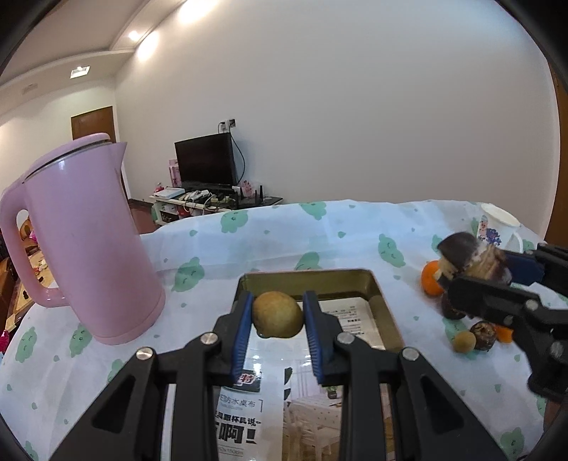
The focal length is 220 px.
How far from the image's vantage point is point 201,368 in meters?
0.060

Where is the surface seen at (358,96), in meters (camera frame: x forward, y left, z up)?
(1.017, -0.476, 0.871)

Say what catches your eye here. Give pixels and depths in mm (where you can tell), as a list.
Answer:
- gold-rimmed tray [373,284]: 213 mm
- round yellow-brown fruit [277,315]: 102 mm
- tall pink kettle [81,248]

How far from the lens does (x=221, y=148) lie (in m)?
1.558

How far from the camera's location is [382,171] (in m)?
1.158

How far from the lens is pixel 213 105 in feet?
5.148

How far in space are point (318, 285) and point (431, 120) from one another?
1255 millimetres

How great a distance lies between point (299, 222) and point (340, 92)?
1192 millimetres

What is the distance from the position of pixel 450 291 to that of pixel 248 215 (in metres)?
0.306

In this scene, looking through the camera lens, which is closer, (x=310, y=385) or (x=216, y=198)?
(x=310, y=385)

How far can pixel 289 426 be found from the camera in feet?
0.413

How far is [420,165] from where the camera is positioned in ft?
3.308

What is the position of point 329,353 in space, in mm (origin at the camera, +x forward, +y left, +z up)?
(72, -19, -42)

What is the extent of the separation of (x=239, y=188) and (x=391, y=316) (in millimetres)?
1498

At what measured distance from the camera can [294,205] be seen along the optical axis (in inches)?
14.18

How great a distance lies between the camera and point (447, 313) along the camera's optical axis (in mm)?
195

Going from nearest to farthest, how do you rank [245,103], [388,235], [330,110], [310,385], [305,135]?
[310,385] → [388,235] → [330,110] → [305,135] → [245,103]

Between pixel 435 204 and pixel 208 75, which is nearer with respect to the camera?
pixel 435 204
